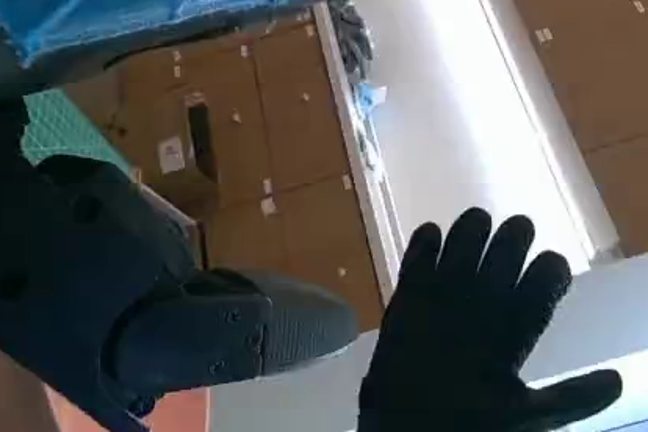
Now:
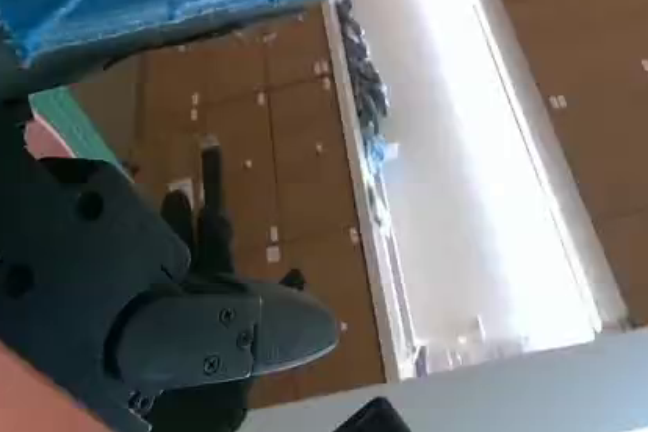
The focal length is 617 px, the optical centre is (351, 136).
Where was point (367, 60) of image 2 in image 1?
[349, 4]
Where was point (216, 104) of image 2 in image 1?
[199, 58]
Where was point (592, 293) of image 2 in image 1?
[584, 222]
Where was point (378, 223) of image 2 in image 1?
[370, 167]
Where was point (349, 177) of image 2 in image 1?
[339, 125]
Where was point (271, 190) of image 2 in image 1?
[261, 142]
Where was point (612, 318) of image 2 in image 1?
[604, 246]
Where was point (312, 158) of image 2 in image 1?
[299, 108]
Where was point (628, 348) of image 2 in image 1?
[622, 276]
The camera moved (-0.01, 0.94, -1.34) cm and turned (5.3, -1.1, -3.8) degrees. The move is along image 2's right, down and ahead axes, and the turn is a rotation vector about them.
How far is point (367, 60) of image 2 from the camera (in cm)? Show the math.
Match in image 1: (349, 4)
Lens distortion: small
Corrected for the turn = (349, 4) rotated by (-5.3, 1.1, 3.8) degrees = (368, 63)
Shift in y = 63 − 60 = 3 px, too small to triangulate
Estimated depth ≈ 267.8 cm
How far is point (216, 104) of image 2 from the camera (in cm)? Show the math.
Match in image 1: (199, 58)
Lens distortion: small
Corrected for the turn = (199, 58) rotated by (-5.3, 1.1, 3.8) degrees = (216, 106)
Shift in y = 106 − 104 = 2 px, too small to triangulate
Estimated depth ≈ 229.4 cm
